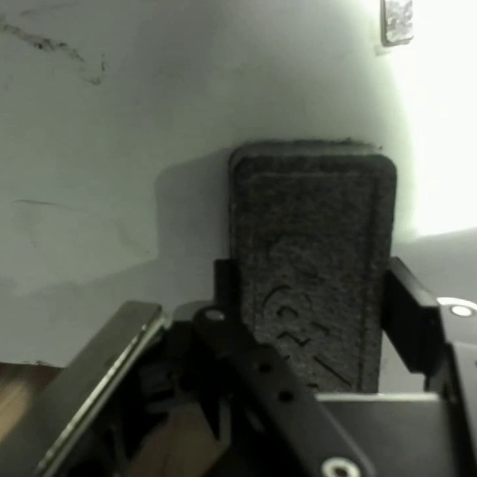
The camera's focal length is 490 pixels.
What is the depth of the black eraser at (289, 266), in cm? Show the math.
Physical size ≈ 4.3 cm
Endpoints: (237, 266), (386, 266)
Apparent size = 386 − 237 = 149 px
Distance from the camera = focal length × physical size / apparent size = 490 × 4.3 / 149 = 14.1 cm
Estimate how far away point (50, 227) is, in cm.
18.2
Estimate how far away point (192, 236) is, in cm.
17.8
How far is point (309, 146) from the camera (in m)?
0.154
